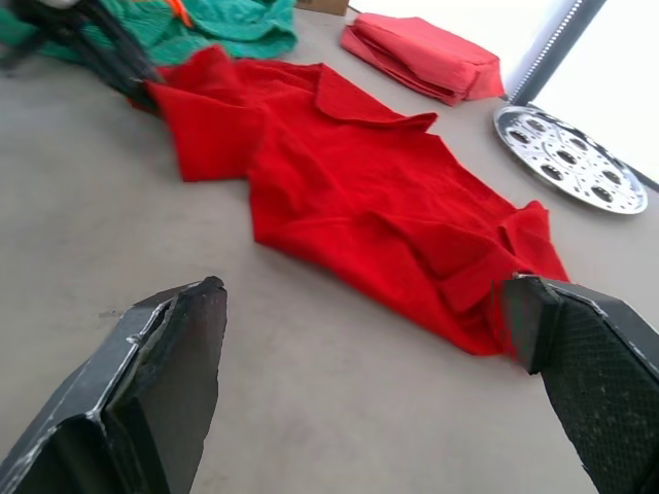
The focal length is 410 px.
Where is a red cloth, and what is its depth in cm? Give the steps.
Position in the image: (362, 195)
Edge pixels: (168, 84), (524, 271)
Span in pixels = sqrt((524 - 168)^2 + (271 - 84)^2) = 402 px
Physical span: about 28.9 cm
Depth = focal length * physical span / span in pixels = 410 * 28.9 / 402 = 29.5 cm
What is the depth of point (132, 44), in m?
0.288
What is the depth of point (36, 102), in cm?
26.7
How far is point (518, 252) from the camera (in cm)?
29.1
